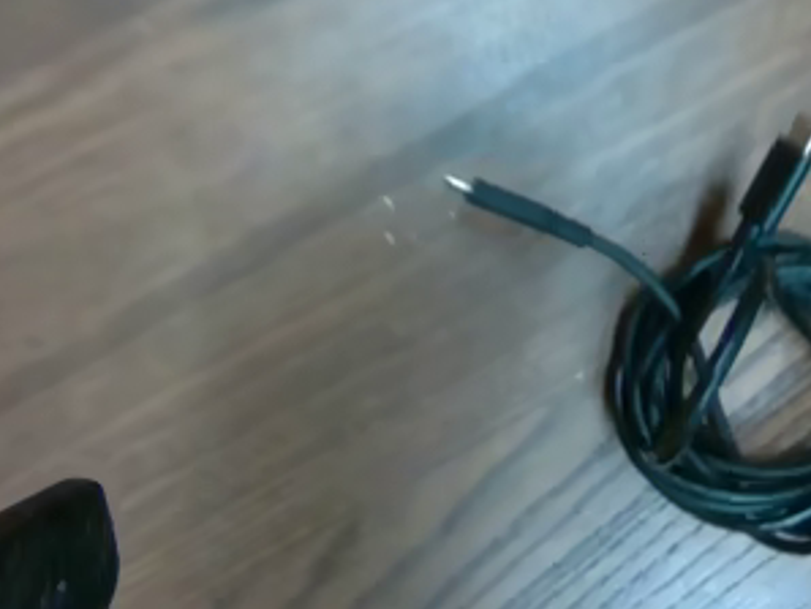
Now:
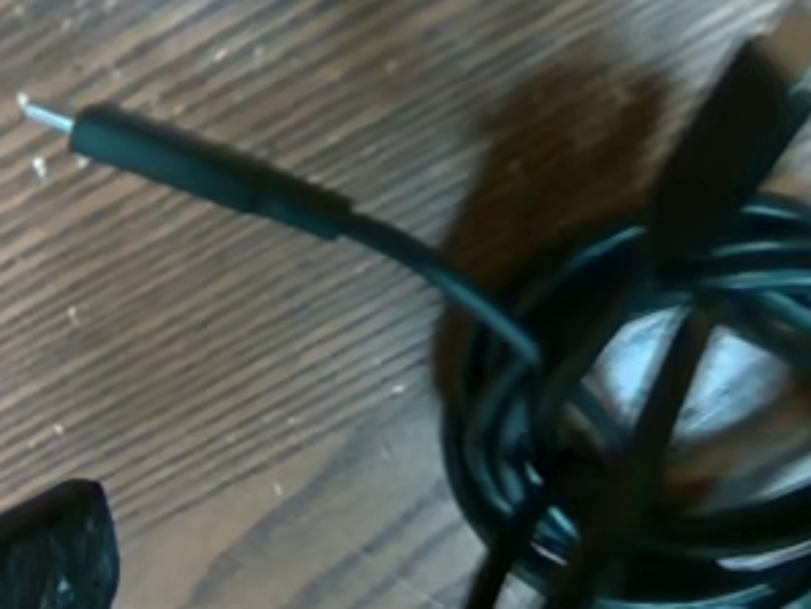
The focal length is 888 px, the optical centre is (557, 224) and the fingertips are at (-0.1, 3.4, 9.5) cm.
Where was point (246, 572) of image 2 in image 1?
[476, 510]
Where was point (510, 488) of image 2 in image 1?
[652, 421]
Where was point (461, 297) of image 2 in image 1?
[642, 277]
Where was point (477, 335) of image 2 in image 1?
[643, 312]
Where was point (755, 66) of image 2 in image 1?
[782, 147]
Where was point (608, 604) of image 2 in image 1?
[698, 492]
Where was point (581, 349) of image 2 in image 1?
[696, 319]
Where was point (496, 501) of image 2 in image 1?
[643, 431]
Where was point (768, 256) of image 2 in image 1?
[798, 260]
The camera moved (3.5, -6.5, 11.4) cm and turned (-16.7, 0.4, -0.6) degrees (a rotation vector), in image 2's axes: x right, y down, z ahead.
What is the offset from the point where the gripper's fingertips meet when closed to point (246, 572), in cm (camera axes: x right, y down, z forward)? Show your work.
Same point in image 1: (476, 510)
Lens distortion: small
With the camera's turn undone = (476, 510) rotated by (16.7, -0.4, 0.6) degrees = (472, 241)
Disparity in y = 241 − 572 = -331 px
Pixels from centre = 241 − 224 = 17 px
Depth = (focal length × move down − pixels from centre × move ahead) / disparity = (888 × (-6.5) − 17 × 11.4) / (-331) = (-5772 − 193.8) / (-331) = -5965.8 / (-331) = 18.0 cm
Right of the camera = (x − centre x) × depth / focal length = (246 − 557) × 18.0 / 888 = -6.3 cm
Down from the camera = (y − centre y) × depth / focal length = (572 − 224) × 18.0 / 888 = 7.1 cm
From the fingertips = (right, down, depth) − fingertips = (-6.3, 7.1, 18.0) − (-0.1, 3.4, 9.5) = (-6.2, 3.7, 8.5) cm
Would the fingertips close on that exact spot? no
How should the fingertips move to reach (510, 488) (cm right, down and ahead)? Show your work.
Same point in image 1: (652, 421)
Lens distortion: small
With the camera's turn undone = (652, 421) rotated by (16.7, -0.4, 0.6) degrees = (643, 160)
Disparity in y = 160 − 488 = -328 px
Pixels from centre = 160 − 224 = -64 px
Depth = (focal length × move down − pixels from centre × move ahead) / disparity = (888 × (-6.5) − (-64) × 11.4) / (-328) = (-5772 − (-729.6)) / (-328) = -5042.4 / (-328) = 15.4 cm
Right of the camera = (x − centre x) × depth / focal length = (510 − 557) × 15.4 / 888 = -0.8 cm
Down from the camera = (y − centre y) × depth / focal length = (488 − 224) × 15.4 / 888 = 4.6 cm
From the fingertips = (right, down, depth) − fingertips = (-0.8, 4.6, 15.4) − (-0.1, 3.4, 9.5) = (-0.7, 1.2, 5.9) cm
Would the fingertips close on that exact spot? no
